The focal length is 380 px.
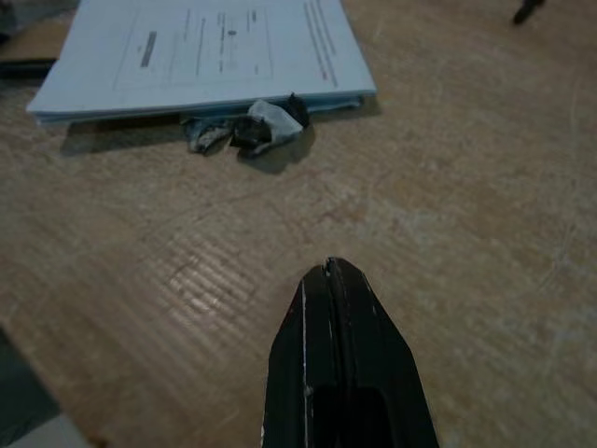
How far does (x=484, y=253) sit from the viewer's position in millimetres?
115

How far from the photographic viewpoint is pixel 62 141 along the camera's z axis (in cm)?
15.2

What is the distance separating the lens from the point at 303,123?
147 mm

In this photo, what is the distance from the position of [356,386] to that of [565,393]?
6.4 cm

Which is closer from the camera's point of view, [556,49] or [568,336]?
[568,336]

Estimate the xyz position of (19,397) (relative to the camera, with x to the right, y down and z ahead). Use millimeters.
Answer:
(-69, 44, 93)

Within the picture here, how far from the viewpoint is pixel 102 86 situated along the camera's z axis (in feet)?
0.492

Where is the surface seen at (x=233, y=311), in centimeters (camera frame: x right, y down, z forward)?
(-1.8, 2.5, 10.4)

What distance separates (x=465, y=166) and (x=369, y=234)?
48mm

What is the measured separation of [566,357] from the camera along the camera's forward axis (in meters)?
0.097

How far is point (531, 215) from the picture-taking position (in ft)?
0.408

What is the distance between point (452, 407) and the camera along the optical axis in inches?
3.45

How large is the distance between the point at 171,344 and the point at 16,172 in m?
0.099

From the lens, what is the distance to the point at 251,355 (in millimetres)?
96

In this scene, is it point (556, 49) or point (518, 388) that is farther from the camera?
point (556, 49)

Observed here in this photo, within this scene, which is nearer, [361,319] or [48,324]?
[361,319]

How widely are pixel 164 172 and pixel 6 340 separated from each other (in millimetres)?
71
